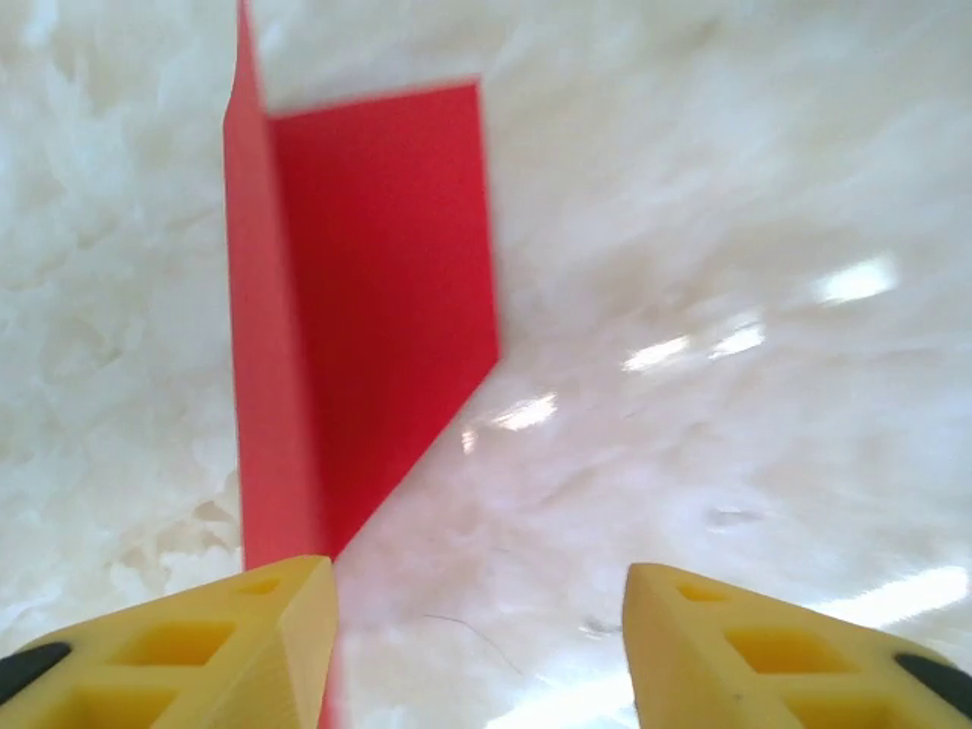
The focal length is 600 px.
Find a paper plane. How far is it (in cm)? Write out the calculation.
Pixel: (365, 304)
Endpoints: (230, 285), (493, 272)
Span in the image = √((493 − 230)² + (285 − 272)²) = 263 px
Actual span ≈ 9.5 cm
Depth = focal length × actual span / span in the image = 600 × 9.5 / 263 = 21.7 cm
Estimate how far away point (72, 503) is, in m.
0.23
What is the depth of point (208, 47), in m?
0.21
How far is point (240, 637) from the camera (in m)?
0.07
